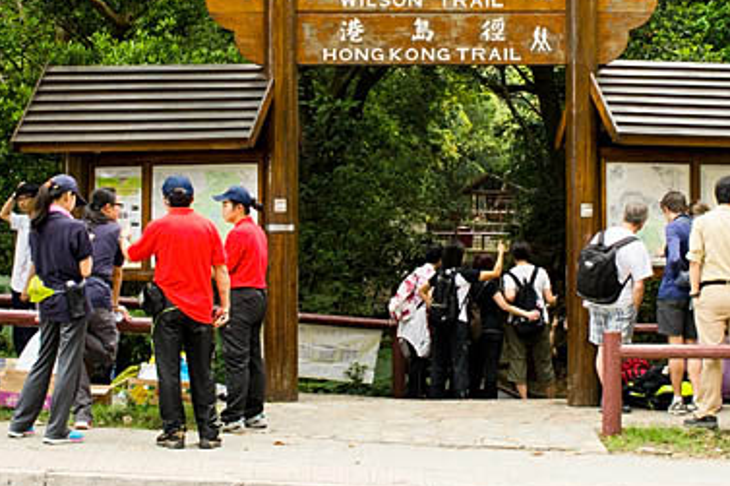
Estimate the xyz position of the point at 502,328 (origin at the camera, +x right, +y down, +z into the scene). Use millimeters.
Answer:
(1464, 900, 14070)

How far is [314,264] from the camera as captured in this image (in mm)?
19580

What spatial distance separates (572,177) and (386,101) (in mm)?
10644

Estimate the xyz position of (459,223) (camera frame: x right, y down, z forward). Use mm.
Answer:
(1783, -368, 24719)

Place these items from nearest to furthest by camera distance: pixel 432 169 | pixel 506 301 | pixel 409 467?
pixel 409 467 → pixel 506 301 → pixel 432 169

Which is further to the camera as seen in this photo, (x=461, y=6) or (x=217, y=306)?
(x=461, y=6)

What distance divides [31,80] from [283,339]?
7916 millimetres

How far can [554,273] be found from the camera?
72.5 ft

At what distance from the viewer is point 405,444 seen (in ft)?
32.1

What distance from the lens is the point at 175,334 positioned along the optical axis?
9.24 meters

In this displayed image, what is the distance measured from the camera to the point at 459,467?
876 centimetres

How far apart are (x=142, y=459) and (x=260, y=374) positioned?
5.67 ft

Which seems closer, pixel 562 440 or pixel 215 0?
pixel 562 440

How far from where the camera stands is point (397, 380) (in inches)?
575

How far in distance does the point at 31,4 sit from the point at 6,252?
3.66 meters

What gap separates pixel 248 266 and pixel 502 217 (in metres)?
16.3

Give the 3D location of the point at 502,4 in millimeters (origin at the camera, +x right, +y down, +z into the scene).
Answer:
(1260, -2179, 11948)

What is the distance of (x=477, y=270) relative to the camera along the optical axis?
1411cm

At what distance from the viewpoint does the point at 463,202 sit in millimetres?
25427

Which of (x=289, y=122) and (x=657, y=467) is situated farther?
(x=289, y=122)

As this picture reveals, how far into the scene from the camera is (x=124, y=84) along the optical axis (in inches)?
493

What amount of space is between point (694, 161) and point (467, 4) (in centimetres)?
254

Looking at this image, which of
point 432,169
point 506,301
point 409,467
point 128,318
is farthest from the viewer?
point 432,169
